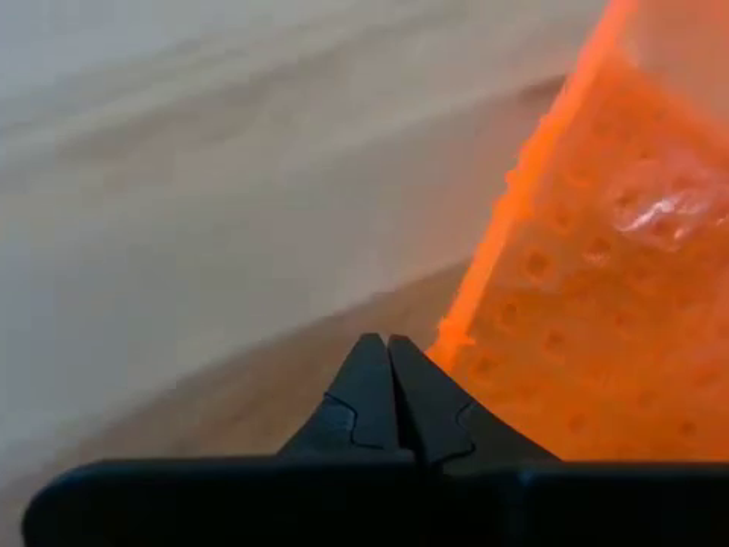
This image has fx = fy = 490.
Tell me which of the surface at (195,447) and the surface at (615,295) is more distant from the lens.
surface at (615,295)
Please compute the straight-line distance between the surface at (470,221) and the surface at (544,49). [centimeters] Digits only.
6.3
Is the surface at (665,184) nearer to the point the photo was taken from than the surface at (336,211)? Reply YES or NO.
NO
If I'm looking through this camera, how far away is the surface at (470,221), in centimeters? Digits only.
15.1
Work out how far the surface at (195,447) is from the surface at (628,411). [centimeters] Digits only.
13.1
